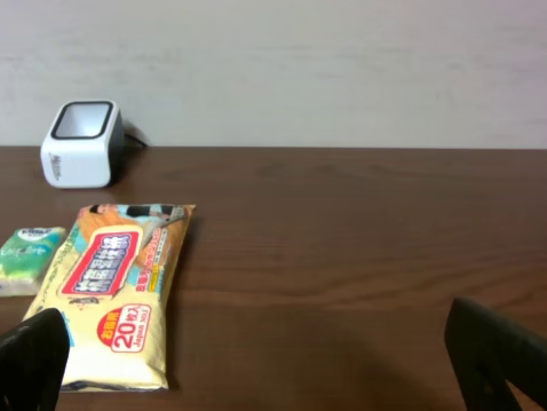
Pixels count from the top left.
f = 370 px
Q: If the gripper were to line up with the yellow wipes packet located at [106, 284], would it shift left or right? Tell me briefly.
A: Left, as far as I can tell.
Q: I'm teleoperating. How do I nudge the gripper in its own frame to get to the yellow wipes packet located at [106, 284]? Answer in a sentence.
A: Shift 11.1 cm to the left, 10.4 cm down and 16.1 cm forward.
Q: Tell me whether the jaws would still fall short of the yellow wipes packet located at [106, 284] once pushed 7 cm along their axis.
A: Yes
